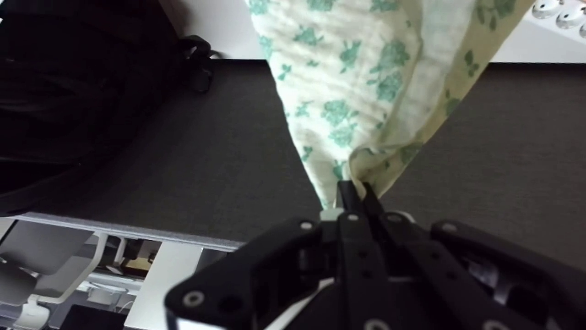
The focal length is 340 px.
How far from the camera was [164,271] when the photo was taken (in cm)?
87.0

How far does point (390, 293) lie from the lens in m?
0.080

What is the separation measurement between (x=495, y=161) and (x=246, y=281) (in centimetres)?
53.4

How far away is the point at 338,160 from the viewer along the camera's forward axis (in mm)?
172

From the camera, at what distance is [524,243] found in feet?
1.449

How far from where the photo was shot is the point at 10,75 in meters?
0.472

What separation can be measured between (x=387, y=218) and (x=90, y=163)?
0.513 m

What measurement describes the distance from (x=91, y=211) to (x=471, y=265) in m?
0.610

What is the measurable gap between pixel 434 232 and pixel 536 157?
1.641ft

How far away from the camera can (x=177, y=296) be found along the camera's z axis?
0.280 feet

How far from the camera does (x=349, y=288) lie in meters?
0.082

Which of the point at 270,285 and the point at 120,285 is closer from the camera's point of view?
the point at 270,285

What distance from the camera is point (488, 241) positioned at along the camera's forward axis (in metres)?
0.113

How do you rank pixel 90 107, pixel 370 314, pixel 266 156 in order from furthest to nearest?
1. pixel 266 156
2. pixel 90 107
3. pixel 370 314

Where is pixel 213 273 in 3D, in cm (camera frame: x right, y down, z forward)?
(-2.3, 3.0, 9.5)

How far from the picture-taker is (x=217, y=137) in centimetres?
63.1

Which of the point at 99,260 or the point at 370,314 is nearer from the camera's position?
the point at 370,314

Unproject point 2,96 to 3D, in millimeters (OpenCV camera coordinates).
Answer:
(-378, -90, 434)

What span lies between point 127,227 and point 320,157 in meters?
0.477

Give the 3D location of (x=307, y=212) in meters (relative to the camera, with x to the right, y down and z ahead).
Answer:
(0.019, 0.070, 0.514)

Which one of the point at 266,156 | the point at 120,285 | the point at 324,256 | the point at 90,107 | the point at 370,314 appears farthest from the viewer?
the point at 120,285

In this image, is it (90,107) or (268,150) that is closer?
(90,107)

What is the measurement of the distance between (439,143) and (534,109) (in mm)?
172
